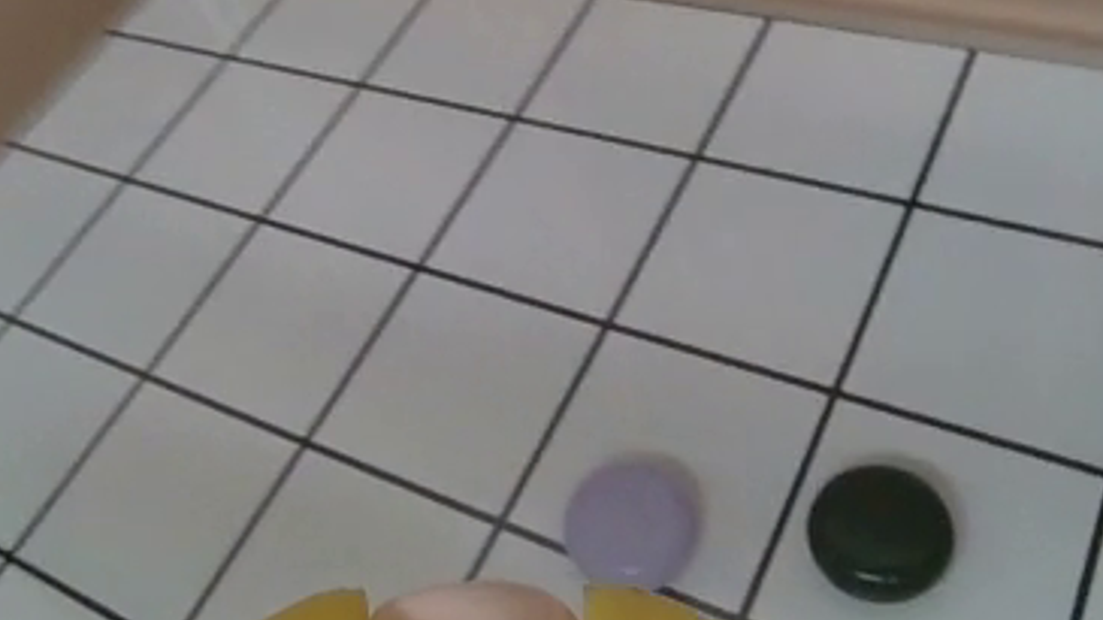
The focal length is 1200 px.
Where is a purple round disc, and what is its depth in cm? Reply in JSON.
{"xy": [633, 509], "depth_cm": 44.3}
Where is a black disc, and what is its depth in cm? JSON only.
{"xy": [874, 527], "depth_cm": 41.1}
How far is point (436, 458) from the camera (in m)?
0.499
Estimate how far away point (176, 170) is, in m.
0.662
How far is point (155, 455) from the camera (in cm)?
54.0
